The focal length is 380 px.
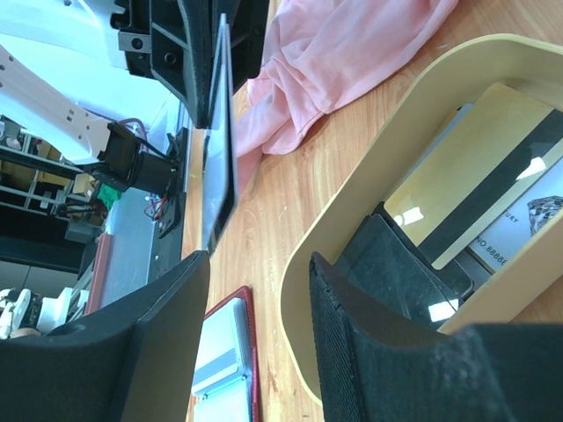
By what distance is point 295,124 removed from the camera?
0.334m

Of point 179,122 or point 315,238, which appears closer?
point 315,238

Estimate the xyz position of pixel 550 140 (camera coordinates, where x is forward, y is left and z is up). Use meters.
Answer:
(0.163, -0.114, 0.030)

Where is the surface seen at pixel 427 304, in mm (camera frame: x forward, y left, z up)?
(183, -69, -45)

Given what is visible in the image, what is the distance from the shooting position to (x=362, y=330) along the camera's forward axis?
0.072 metres

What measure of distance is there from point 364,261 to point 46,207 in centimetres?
527.6

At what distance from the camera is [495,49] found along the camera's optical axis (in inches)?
6.71

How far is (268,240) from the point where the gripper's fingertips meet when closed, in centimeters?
20.4

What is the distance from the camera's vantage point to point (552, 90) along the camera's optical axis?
0.167m

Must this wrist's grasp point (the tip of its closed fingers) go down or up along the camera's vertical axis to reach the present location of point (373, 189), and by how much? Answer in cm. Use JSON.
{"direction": "up", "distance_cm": 3.1}

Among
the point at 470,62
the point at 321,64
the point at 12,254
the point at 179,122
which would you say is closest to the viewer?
the point at 470,62

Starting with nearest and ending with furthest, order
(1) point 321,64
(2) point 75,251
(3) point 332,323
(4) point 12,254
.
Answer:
1. (3) point 332,323
2. (1) point 321,64
3. (4) point 12,254
4. (2) point 75,251

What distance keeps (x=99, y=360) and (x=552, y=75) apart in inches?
7.51

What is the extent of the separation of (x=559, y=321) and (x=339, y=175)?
171 mm

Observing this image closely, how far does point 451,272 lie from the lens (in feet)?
0.588

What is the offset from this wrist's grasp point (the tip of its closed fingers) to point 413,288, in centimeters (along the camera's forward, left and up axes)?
(4.2, -7.6, -2.0)

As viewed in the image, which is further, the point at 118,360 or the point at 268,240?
the point at 268,240

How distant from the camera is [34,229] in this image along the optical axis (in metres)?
4.318

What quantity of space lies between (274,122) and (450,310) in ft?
0.763

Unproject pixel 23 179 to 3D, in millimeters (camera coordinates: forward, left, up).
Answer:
(4527, 3178, 384)

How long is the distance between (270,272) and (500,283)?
219 millimetres

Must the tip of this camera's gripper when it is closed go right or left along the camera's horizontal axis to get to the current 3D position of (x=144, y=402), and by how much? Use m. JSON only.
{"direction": "left", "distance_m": 0.017}

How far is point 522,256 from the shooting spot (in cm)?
13.2

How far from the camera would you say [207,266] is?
0.469 ft

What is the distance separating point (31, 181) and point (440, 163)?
540.0 centimetres

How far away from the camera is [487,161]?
0.597 ft
